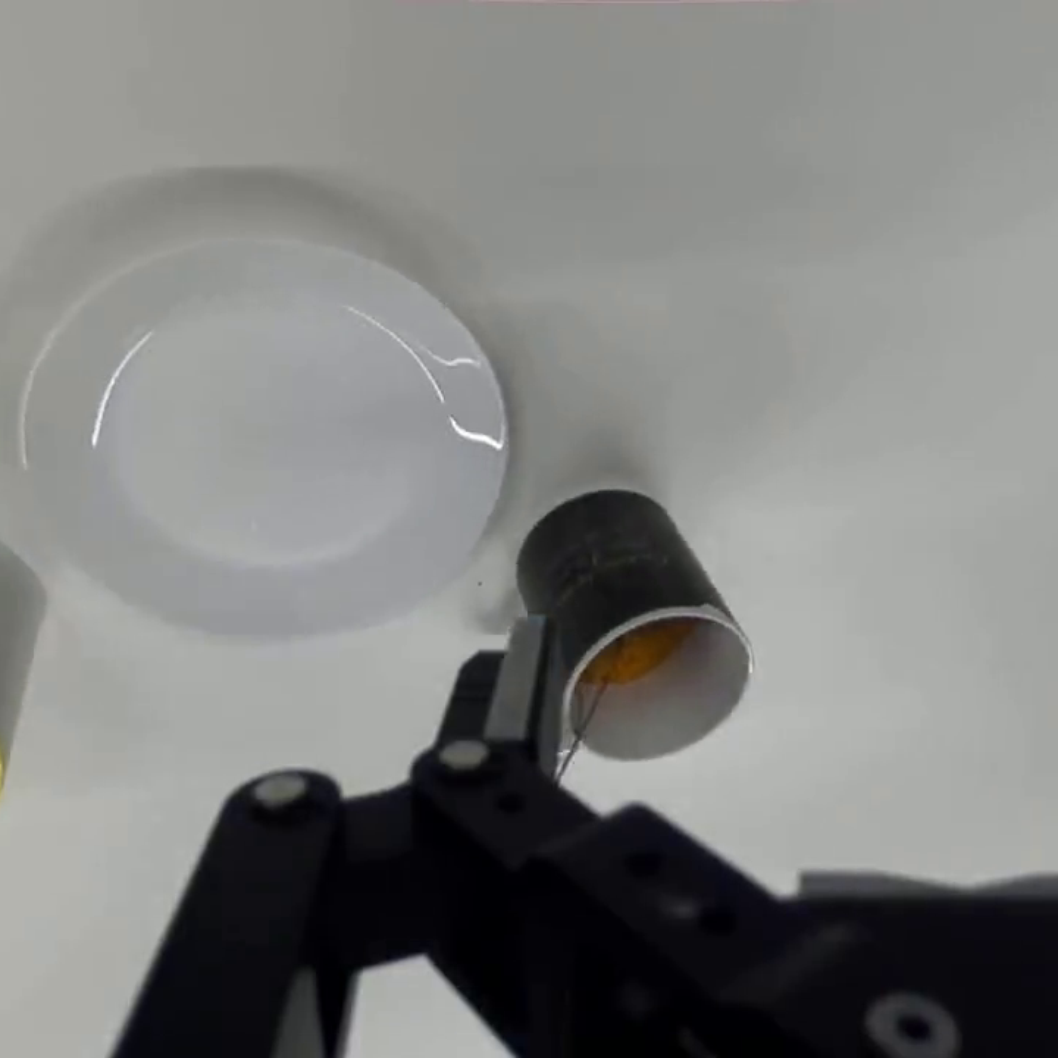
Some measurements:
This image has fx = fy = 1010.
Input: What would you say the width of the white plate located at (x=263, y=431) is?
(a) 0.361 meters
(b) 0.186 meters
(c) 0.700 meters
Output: b
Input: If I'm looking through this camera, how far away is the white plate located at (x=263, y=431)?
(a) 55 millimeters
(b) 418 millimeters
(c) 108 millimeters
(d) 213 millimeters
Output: b
